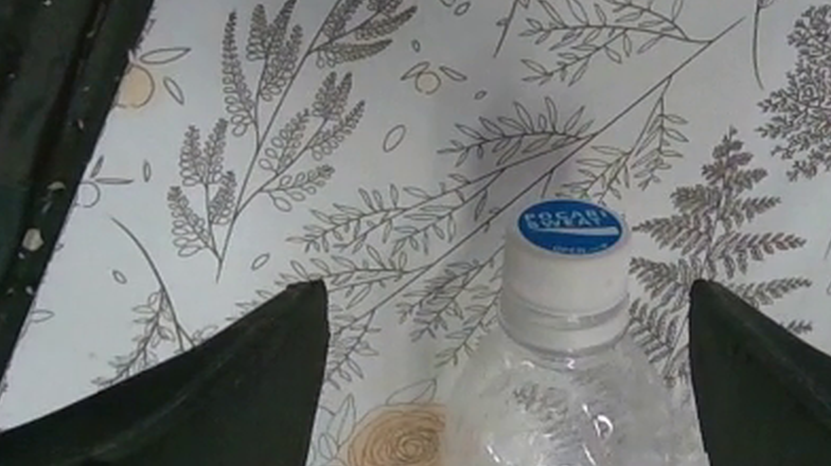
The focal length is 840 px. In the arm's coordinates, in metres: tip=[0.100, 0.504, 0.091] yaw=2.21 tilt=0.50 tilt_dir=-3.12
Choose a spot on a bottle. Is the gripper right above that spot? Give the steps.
Bottle: at (558, 445)
Where the gripper would land: (423, 143)
Error right in the picture ≈ 0.020 m
Error up in the picture ≈ -0.061 m
Picture right, in the arm's axes = (cos(yaw), sin(yaw)) = (cos(2.21), sin(2.21)) = (-0.597, 0.803)
Picture up, in the arm's axes = (-sin(yaw), cos(yaw)) = (-0.803, -0.597)
Move = error right × picture right + error up × picture up = 0.020 × (-0.597, 0.803) + (-0.061) × (-0.803, -0.597) = (0.037, 0.052) m
Target = tip + move = (0.100, 0.504) + (0.037, 0.052) = (0.137, 0.556) m
Distance to move = √(0.037² + 0.052²) = 0.064 m
Lined up (within 0.02 m)? 0.064 ≥ 0.02, so no
